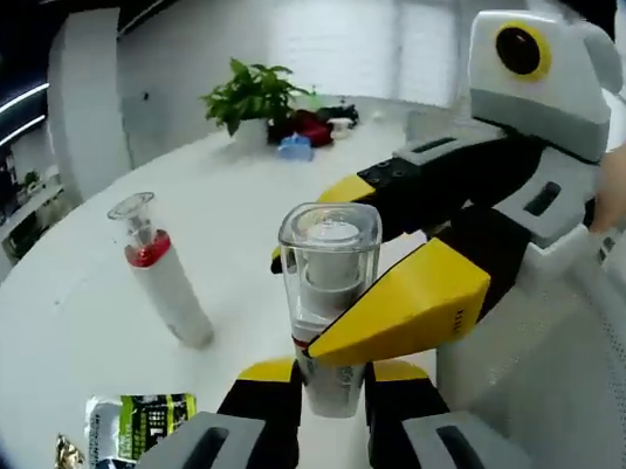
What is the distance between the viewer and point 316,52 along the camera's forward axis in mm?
1722

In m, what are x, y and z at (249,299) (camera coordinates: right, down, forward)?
(-0.077, 0.079, 0.287)

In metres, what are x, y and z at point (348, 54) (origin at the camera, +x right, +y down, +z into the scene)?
(0.271, -1.541, 1.682)

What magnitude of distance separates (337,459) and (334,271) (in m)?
0.18

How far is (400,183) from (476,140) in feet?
0.16

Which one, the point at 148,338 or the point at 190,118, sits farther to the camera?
the point at 190,118

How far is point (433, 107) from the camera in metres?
1.74

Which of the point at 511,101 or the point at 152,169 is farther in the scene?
the point at 152,169

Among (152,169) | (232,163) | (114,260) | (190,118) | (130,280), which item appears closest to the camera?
(130,280)

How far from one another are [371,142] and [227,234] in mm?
795

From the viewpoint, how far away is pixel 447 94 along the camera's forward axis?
1634 mm

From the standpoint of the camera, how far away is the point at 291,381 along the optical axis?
0.269 ft

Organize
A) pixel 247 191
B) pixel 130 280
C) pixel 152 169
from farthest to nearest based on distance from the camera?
pixel 152 169
pixel 247 191
pixel 130 280

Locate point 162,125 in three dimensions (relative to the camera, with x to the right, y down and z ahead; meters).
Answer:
(-1.789, -1.311, 2.325)

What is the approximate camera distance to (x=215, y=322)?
258mm

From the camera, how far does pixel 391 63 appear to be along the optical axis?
1640 mm

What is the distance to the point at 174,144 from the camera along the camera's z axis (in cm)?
245.2

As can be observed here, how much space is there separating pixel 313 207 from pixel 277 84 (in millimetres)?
897

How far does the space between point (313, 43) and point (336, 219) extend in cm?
231.1

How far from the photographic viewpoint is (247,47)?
1.77 m

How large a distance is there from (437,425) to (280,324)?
22.6 centimetres

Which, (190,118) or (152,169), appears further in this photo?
(190,118)

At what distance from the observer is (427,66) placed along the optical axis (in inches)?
61.19
